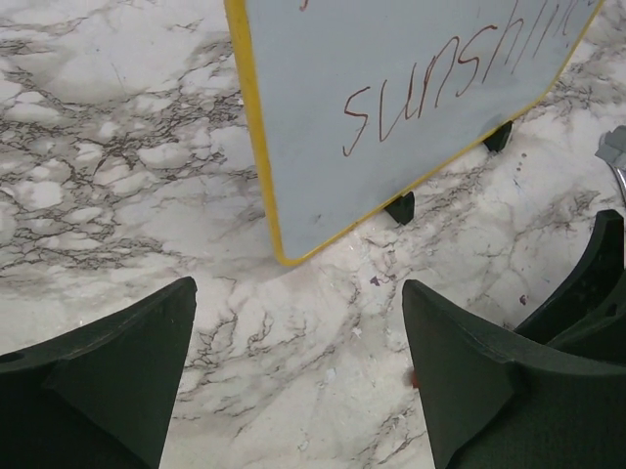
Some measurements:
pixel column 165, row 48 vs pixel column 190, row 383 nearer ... pixel column 190, row 383
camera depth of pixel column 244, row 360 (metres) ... 0.291
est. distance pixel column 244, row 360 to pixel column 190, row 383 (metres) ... 0.041
